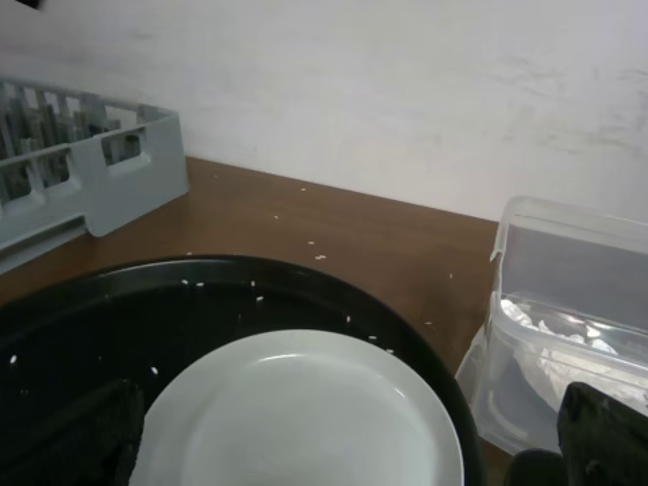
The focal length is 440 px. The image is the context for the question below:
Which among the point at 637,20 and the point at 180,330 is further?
the point at 637,20

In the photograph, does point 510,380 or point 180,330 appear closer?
point 510,380

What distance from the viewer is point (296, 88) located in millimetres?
612

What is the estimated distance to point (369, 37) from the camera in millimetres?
550

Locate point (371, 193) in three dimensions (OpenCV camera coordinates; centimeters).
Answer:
(7.1, -7.3, 64.4)

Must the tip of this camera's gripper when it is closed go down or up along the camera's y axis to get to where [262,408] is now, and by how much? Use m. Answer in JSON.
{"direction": "down", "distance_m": 0.075}

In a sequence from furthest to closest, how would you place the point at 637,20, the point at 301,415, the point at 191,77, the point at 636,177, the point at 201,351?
the point at 191,77
the point at 636,177
the point at 637,20
the point at 201,351
the point at 301,415

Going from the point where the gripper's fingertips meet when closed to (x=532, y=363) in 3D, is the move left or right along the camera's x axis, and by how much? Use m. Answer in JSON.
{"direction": "right", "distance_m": 0.111}

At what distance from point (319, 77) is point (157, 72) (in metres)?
0.260

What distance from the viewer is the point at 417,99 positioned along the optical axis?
56.3 cm

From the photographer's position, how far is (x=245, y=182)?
0.644 m

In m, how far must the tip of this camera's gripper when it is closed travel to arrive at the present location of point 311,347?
0.232

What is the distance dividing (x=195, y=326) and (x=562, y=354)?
27.1cm

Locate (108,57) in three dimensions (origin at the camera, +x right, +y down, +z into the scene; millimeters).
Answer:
(-332, -287, 691)

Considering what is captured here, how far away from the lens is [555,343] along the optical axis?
0.223m

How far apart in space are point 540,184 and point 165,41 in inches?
22.25

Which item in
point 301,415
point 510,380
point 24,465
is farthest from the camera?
point 301,415

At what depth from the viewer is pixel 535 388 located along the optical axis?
9.79 inches

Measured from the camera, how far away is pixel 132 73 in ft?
2.258

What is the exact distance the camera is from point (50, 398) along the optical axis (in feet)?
0.967

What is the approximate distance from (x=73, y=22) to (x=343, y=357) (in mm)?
684

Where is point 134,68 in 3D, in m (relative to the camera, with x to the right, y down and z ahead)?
(-0.290, -0.268, 0.684)

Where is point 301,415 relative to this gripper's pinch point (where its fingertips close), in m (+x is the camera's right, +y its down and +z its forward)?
(-0.019, 0.079, 0.194)

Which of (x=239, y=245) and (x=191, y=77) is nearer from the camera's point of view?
(x=239, y=245)

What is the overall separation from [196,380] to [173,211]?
30.5 centimetres

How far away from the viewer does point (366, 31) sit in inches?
21.58

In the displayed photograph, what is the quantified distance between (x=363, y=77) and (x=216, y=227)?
273 millimetres
